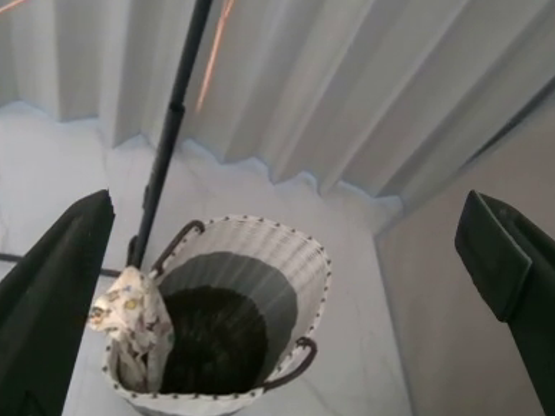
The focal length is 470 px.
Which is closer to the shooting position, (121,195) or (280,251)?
(280,251)

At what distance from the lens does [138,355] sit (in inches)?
33.22

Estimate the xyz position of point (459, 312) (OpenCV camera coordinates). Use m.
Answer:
(0.520, 0.298, 1.348)

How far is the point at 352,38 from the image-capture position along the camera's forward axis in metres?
1.246

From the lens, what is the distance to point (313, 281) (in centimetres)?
106.6

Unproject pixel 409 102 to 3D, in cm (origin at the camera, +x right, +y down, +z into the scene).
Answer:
(40.6, -32.6, 146.5)

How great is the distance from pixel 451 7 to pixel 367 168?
65.3 cm

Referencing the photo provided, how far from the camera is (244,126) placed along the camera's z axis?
1546 millimetres

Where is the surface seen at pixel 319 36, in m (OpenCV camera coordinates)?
(0.112, -0.469, 1.286)

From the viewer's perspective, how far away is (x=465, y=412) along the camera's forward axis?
1250 mm

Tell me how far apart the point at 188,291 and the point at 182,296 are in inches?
0.92

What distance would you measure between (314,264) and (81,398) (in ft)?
2.133

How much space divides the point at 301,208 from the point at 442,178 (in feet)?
1.750

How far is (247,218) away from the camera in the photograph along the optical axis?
3.261 ft

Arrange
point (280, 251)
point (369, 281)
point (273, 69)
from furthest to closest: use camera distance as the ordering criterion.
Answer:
point (369, 281), point (273, 69), point (280, 251)

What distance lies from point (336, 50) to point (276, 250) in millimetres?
593

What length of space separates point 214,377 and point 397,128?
3.187 feet

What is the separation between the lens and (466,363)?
1.281 metres

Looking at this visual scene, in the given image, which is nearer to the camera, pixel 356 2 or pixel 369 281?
pixel 356 2

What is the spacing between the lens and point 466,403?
1252mm

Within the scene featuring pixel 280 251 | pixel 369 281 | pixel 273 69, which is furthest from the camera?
pixel 369 281

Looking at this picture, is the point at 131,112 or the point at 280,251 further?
the point at 131,112

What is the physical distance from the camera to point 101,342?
3.840ft
